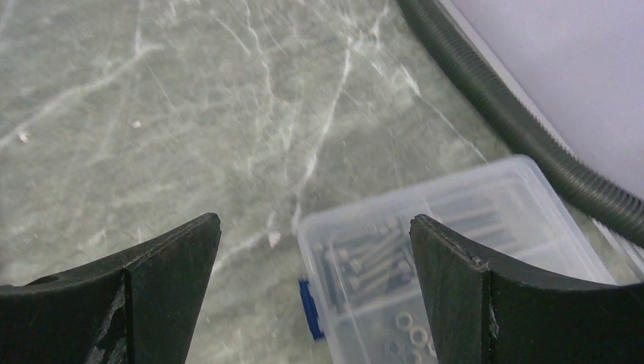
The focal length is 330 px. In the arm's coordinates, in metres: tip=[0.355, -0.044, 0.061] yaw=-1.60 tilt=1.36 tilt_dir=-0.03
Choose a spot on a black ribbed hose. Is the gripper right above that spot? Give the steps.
Black ribbed hose: at (584, 189)
Spot straight below the gripper: (319, 252)
Gap right in the image ≈ 0.163 m
Gap up in the image ≈ 0.038 m
Image right, in the arm's axes = (cos(yaw), sin(yaw)) = (cos(-1.60), sin(-1.60)) = (-0.029, -1.000)
Image up, in the arm's axes = (-sin(yaw), cos(yaw)) = (1.000, -0.029)
Move = gap right × image right + gap up × image up = 0.163 × (-0.029, -1.000) + 0.038 × (1.000, -0.029) = (0.033, -0.164) m
New position = tip + move = (0.355, -0.044) + (0.033, -0.164) = (0.388, -0.208) m
Distance to move = √(0.033² + (-0.164)²) = 0.167 m
Lined up (within 0.02 m)? 0.167 ≥ 0.02, so no
